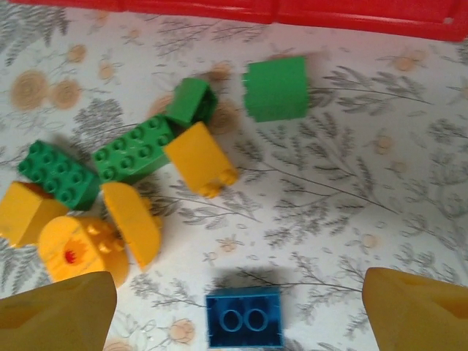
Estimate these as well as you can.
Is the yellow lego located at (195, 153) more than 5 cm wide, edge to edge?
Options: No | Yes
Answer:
No
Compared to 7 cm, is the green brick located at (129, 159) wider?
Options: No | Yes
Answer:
No
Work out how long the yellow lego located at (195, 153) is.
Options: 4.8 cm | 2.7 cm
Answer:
4.8 cm
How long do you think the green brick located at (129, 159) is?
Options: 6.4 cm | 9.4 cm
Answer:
6.4 cm
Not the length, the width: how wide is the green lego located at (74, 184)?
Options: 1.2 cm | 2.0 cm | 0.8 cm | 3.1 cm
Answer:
3.1 cm
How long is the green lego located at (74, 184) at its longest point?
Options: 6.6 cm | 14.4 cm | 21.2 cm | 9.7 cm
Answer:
6.6 cm
